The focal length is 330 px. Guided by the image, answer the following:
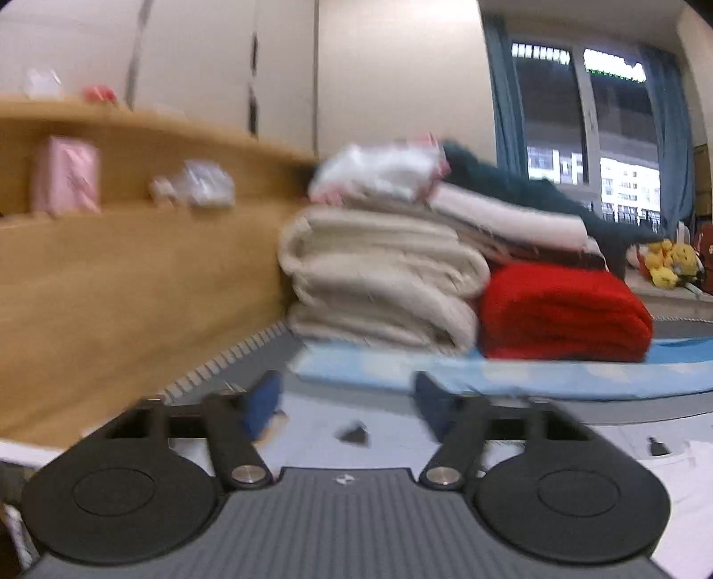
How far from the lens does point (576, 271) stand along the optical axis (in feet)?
2.564

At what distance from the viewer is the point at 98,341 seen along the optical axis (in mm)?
476

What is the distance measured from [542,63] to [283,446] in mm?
2690

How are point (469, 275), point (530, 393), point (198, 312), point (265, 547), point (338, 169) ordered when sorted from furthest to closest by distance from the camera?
point (338, 169) > point (469, 275) > point (198, 312) > point (530, 393) > point (265, 547)

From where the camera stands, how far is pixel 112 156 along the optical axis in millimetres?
505

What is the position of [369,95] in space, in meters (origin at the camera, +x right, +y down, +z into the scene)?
(0.095, -0.913, 1.313)

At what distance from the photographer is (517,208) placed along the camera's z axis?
35.03 inches

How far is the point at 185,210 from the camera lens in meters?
0.661

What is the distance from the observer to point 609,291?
27.58 inches

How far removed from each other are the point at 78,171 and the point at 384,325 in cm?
81.7

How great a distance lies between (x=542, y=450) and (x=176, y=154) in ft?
2.797

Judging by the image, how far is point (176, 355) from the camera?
67.0cm

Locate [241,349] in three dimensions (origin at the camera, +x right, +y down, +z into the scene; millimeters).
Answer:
(-301, 148, 892)

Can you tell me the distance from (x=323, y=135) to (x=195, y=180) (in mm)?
932

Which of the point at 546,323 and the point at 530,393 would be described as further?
the point at 546,323

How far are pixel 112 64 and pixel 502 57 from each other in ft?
7.089

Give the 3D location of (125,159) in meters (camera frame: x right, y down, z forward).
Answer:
(-0.470, -0.290, 0.539)

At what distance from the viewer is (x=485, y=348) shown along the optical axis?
873 millimetres

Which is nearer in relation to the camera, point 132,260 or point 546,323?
point 132,260

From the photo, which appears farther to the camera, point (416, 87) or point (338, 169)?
point (416, 87)

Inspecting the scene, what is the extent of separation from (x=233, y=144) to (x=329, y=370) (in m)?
0.654

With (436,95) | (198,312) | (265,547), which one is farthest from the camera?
(436,95)

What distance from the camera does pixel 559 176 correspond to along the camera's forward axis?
1.858 meters
